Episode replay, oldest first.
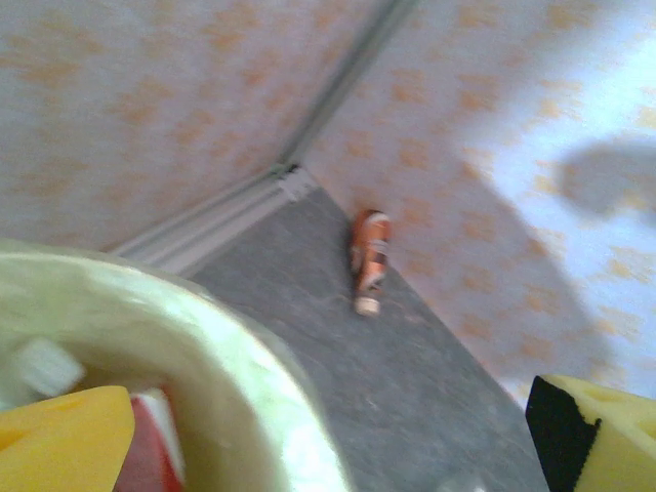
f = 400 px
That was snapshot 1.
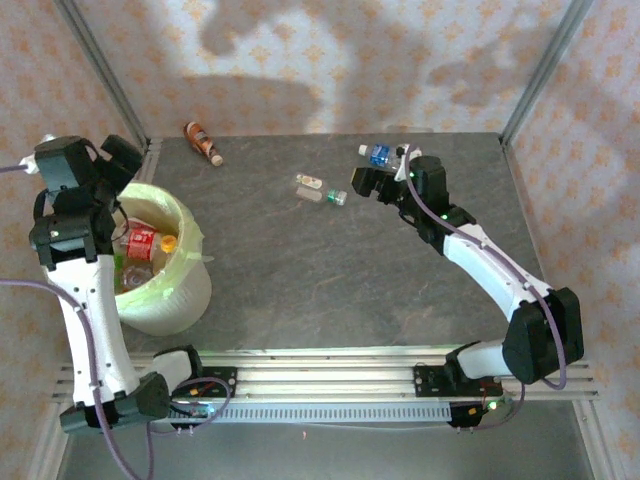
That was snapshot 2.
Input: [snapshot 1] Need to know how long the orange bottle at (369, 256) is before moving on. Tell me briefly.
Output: 166 mm end to end.
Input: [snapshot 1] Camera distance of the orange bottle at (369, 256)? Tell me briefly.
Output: 613 mm or so.
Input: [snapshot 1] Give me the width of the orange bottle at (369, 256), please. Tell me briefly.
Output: I'd estimate 56 mm.
